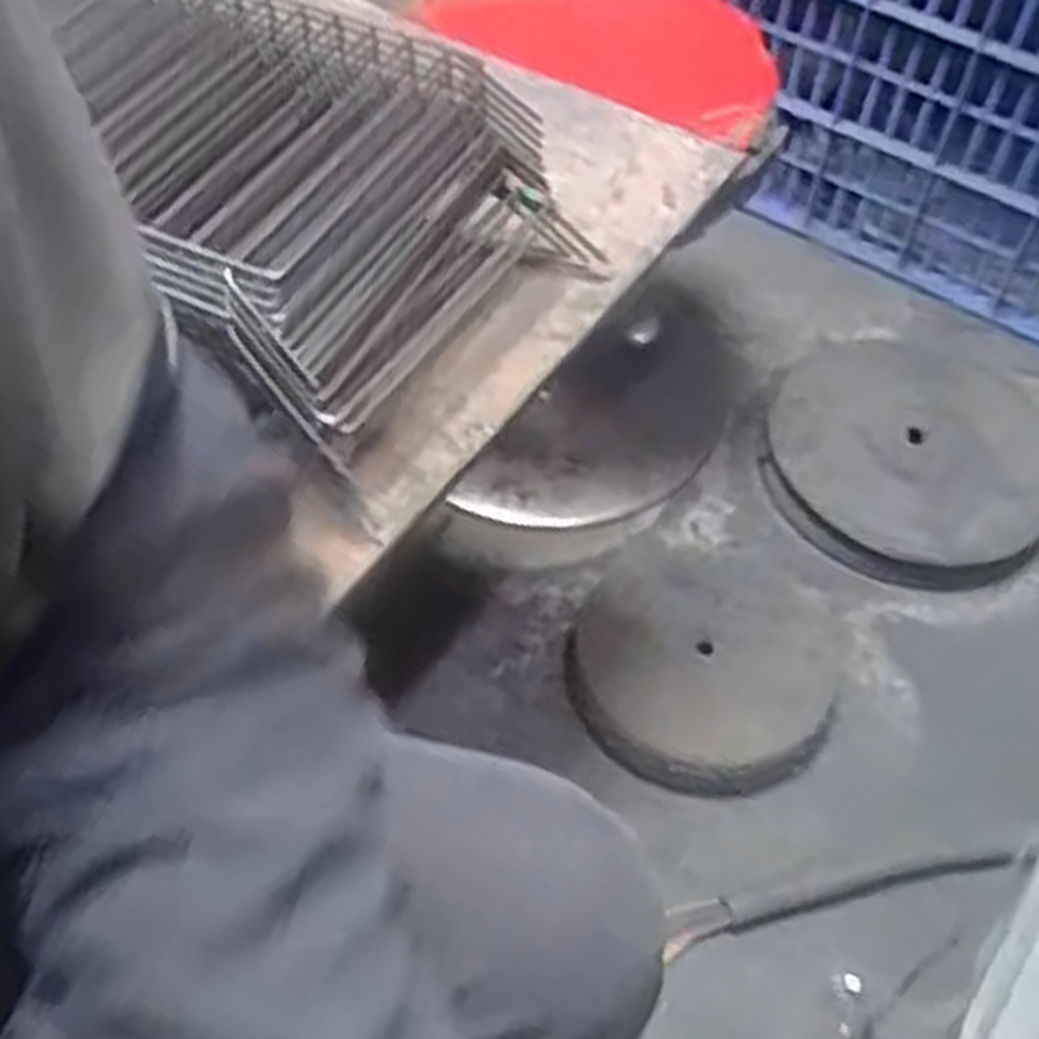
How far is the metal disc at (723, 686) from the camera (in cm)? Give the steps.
Edges: (564, 672), (843, 672)
True span ≈ 24.0 cm
Span in the image = 843 − 564 = 279 px
Focal length ≈ 1290 px
Depth = focal length × true span / span in the image = 1290 × 24.0 / 279 = 111.0 cm
